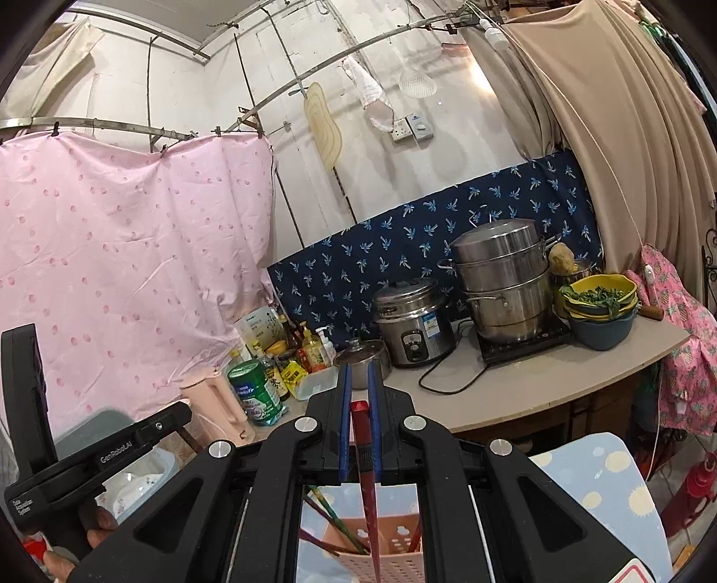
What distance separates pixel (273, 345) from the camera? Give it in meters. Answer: 1.147
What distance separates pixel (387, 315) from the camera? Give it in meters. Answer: 0.888
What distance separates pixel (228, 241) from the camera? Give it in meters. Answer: 1.020
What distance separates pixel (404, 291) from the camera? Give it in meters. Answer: 0.866
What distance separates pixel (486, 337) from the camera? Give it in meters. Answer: 0.764
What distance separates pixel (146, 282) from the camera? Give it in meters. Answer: 0.664
